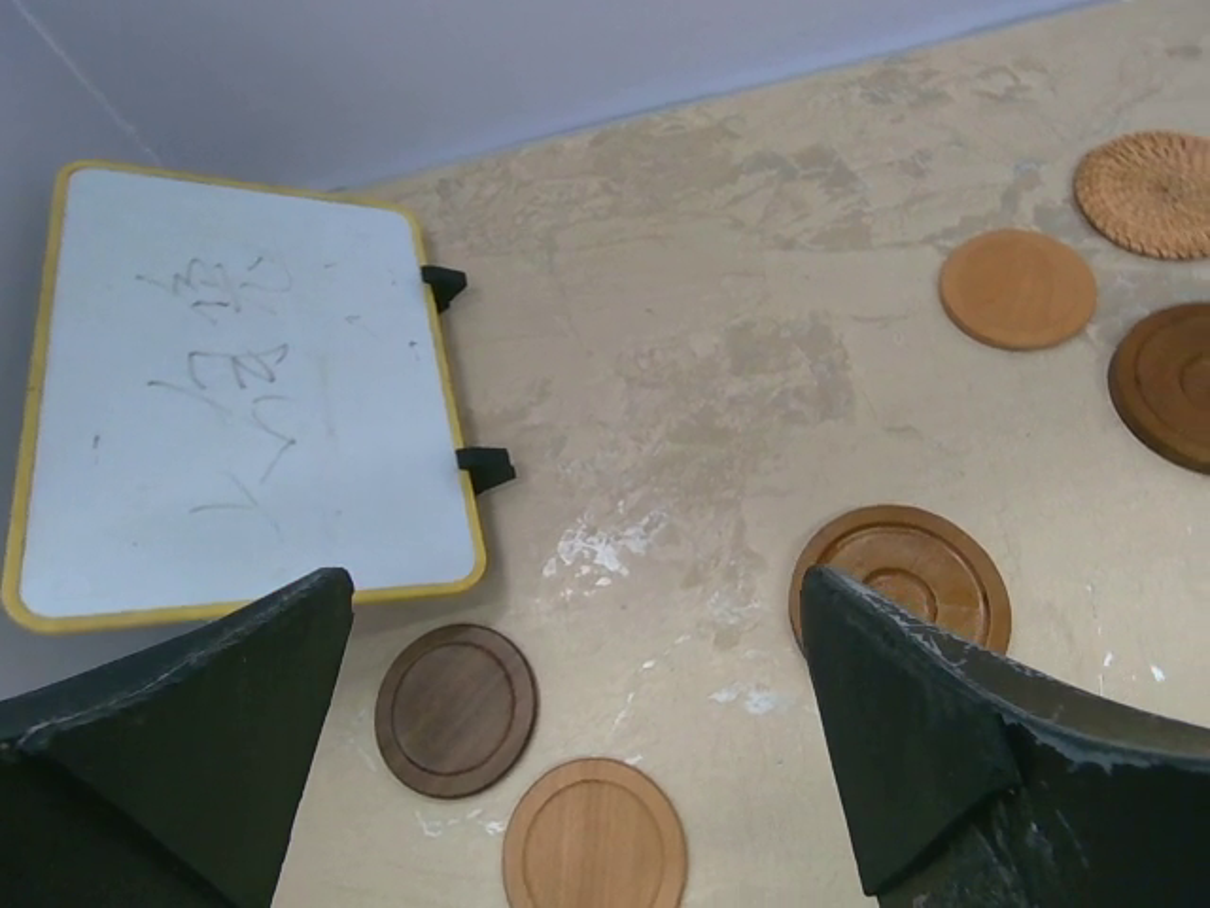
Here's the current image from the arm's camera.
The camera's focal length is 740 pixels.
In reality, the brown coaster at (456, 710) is 3.5 inches wide.
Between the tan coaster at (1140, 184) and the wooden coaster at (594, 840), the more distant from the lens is the tan coaster.
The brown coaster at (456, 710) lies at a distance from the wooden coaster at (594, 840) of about 3.9 inches.
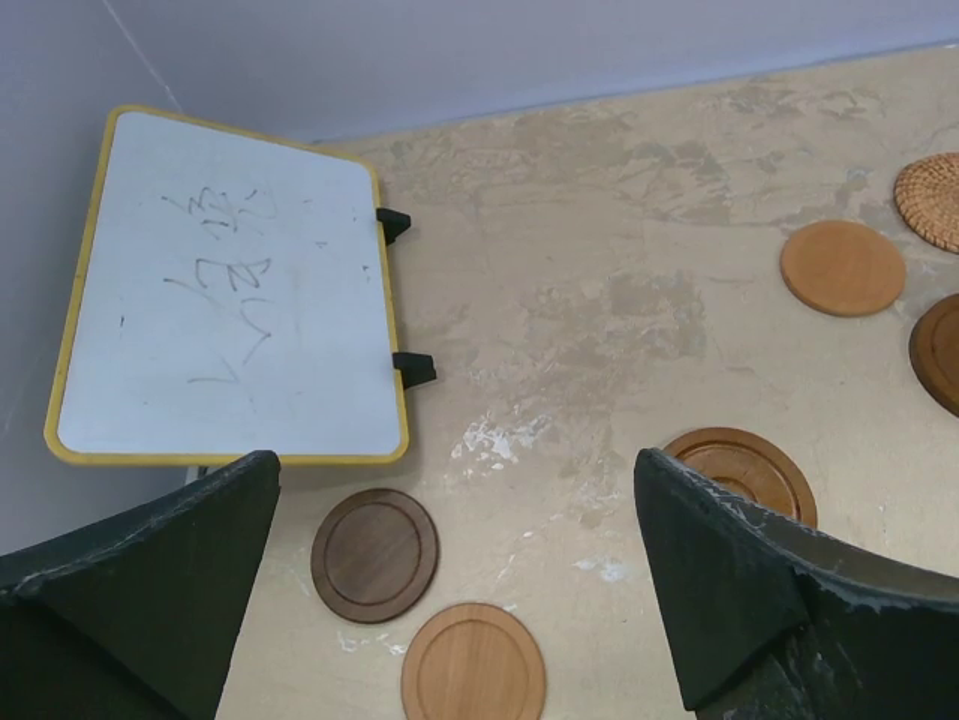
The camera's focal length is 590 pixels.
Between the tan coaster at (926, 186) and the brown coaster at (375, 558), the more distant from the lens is the tan coaster.
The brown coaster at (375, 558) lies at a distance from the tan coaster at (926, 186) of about 20.9 inches.
